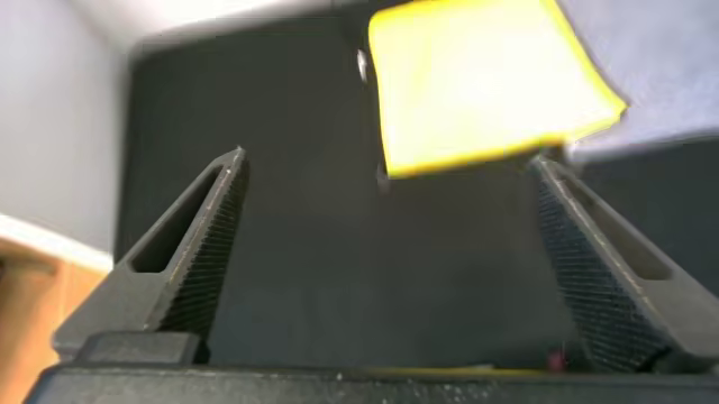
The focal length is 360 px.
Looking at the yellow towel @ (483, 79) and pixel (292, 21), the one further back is pixel (292, 21).
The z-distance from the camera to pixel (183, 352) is 0.061 meters.
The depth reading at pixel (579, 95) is 0.487 meters.
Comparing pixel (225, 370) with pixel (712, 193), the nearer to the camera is pixel (225, 370).
